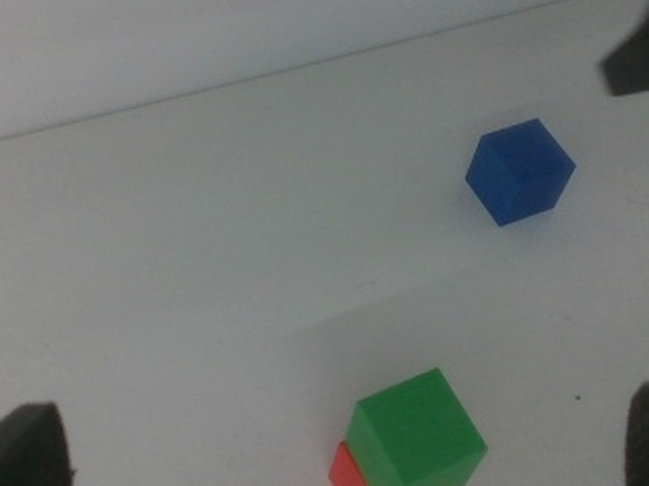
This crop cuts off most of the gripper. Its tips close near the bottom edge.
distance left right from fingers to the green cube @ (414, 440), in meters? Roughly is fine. Right by 0.04 m
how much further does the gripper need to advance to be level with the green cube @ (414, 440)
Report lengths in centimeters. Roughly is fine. ~29 cm
